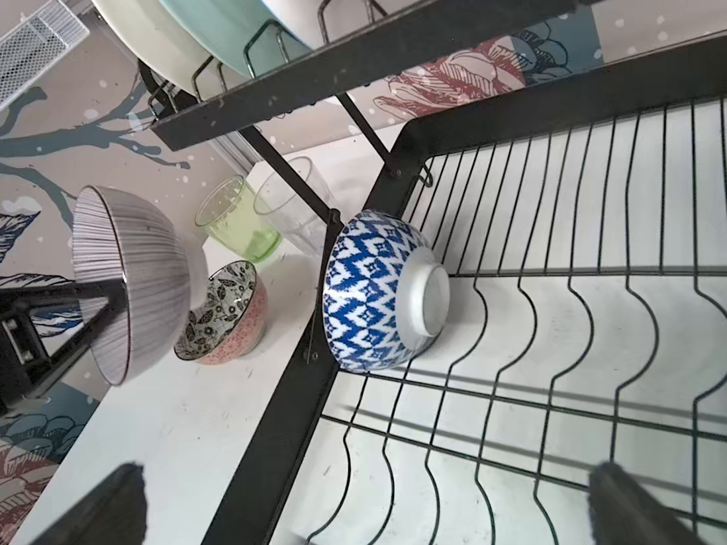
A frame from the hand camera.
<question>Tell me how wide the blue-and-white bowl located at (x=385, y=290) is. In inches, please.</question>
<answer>Probably around 3.5 inches.</answer>
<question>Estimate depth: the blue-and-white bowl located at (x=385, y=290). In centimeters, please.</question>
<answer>29.2 centimeters from the camera.</answer>
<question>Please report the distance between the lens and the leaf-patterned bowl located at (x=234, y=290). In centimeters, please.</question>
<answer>The leaf-patterned bowl located at (x=234, y=290) sits about 53.6 centimeters away.</answer>
